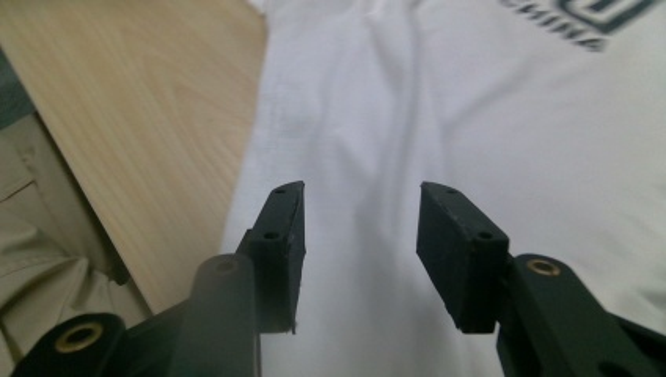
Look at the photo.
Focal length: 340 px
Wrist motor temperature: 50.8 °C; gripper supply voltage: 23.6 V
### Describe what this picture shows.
A black two-fingered gripper is held open over a white garment with dark printed lettering, which lies on a light wood-grain table, with some khaki fabric visible at the left edge.

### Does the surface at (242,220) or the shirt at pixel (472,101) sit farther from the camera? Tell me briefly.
The shirt at pixel (472,101) is farther.

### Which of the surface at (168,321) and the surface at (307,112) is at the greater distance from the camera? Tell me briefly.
The surface at (307,112), it's more distant.

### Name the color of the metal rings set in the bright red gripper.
The gripper is black rather than red, and the rings on it are brass-colored.

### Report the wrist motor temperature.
50.8 °C

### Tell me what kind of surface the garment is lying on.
It is lying on a light brown surface with a wood grain.

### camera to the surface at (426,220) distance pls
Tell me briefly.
The depth is 96 mm.

